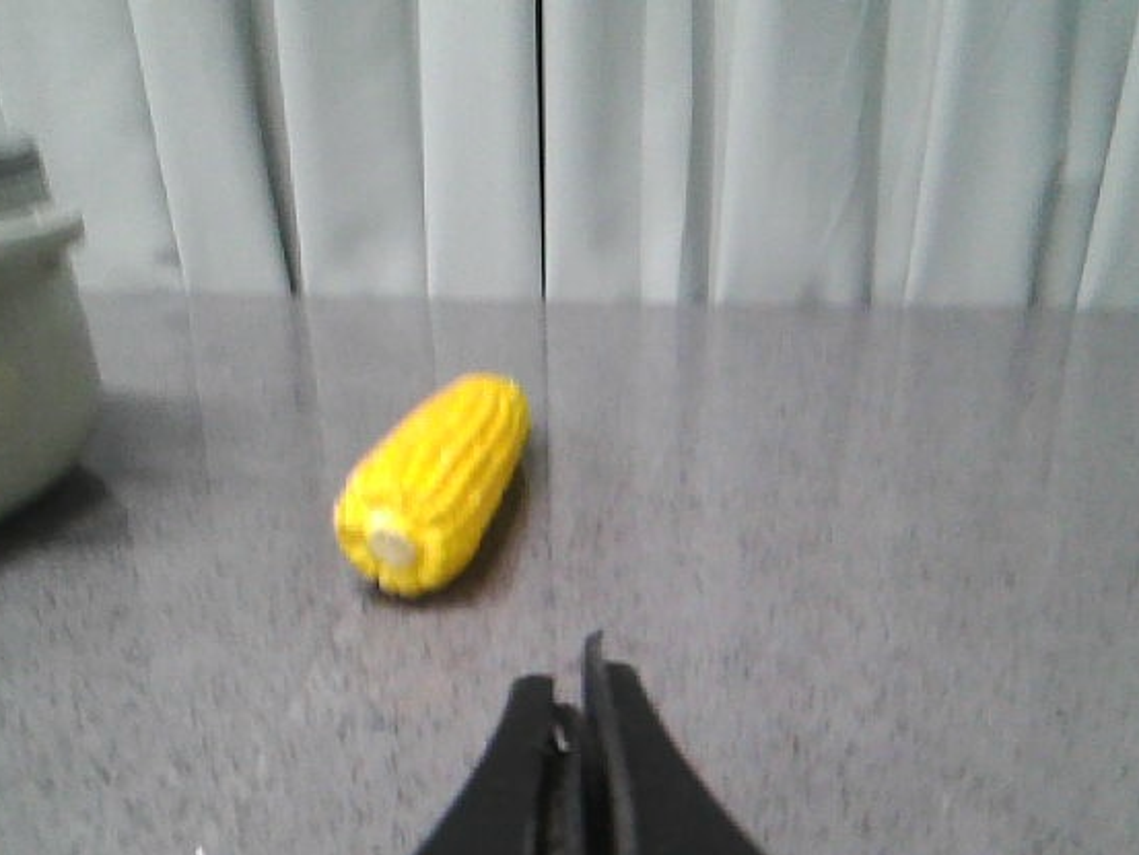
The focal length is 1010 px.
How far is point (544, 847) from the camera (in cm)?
8.0
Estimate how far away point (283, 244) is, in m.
0.794
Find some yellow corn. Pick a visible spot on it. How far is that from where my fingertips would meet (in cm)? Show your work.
Where the fingertips would meet: pixel (583, 749), depth: about 11.7 cm
Yellow corn: pixel (421, 499), depth: about 34.6 cm
Forward = object depth - fingertip depth = 34.6 - 11.7 = 22.9 cm
Right of the fingertips: about -5.0 cm
Down from the fingertips: about -2.2 cm
Straight-line distance = sqrt(forward^2 + right^2 + down^2) = sqrt(22.9^2 + (-5.0)^2 + (-2.2)^2) = 23.5 cm
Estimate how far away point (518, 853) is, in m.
0.077
